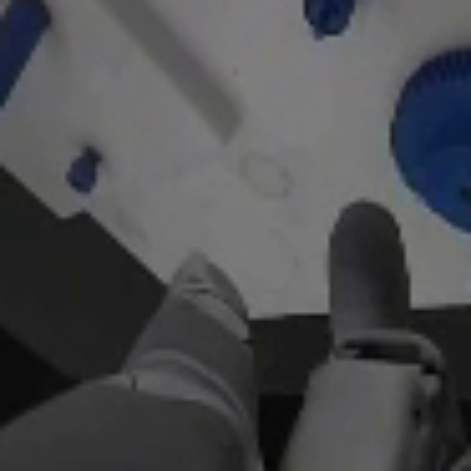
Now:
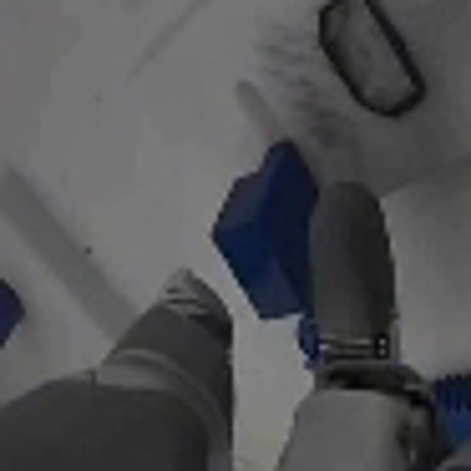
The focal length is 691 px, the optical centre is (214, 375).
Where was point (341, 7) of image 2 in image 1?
out of view
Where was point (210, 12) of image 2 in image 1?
out of view
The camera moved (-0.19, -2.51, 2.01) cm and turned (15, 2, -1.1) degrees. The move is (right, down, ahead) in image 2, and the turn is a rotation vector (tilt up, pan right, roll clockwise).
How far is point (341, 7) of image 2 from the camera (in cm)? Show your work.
Match in image 1: out of view, so can't triangulate
Depth ≈ 12.2 cm
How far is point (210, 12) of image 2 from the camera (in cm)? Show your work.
Match in image 1: out of view, so can't triangulate
Depth ≈ 13.4 cm
